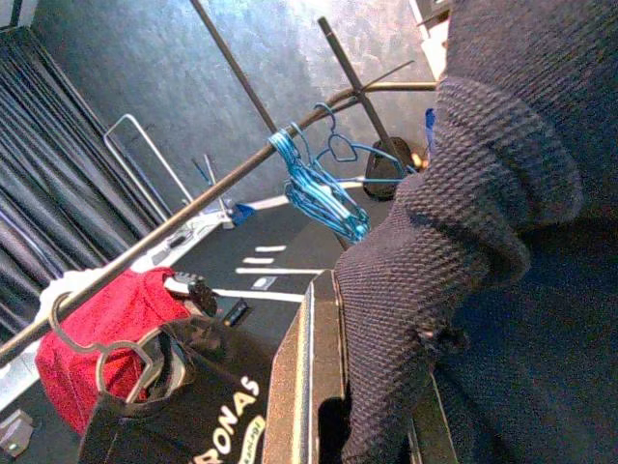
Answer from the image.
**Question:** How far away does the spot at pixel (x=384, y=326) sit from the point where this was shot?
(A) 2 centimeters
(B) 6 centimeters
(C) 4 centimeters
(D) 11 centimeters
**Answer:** (B) 6 centimeters

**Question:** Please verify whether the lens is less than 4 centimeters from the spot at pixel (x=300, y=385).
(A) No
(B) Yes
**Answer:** (A) No

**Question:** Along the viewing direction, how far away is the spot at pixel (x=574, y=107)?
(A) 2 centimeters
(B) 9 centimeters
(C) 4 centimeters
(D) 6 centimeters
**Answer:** (D) 6 centimeters

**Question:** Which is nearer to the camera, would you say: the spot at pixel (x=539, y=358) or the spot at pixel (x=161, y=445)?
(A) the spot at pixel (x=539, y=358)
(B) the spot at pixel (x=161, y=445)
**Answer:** (A) the spot at pixel (x=539, y=358)

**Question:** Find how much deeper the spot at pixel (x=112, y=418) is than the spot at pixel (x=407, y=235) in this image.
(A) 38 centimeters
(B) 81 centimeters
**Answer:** (A) 38 centimeters

